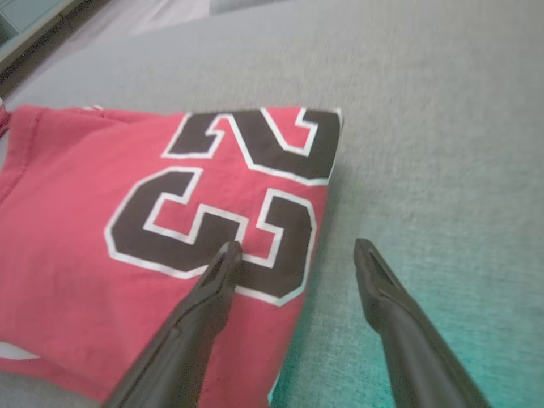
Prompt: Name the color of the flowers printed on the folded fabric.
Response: No flowers; it has dark, white-outlined characters

Prompt: Guess how far the garment seen at (72, 238) is from the lens.
Response: Approximately 11.8 cm

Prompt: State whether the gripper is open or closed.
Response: Open

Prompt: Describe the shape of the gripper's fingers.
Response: Long, tapering to narrow rounded tips

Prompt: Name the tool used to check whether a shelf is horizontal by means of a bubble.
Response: A spirit level

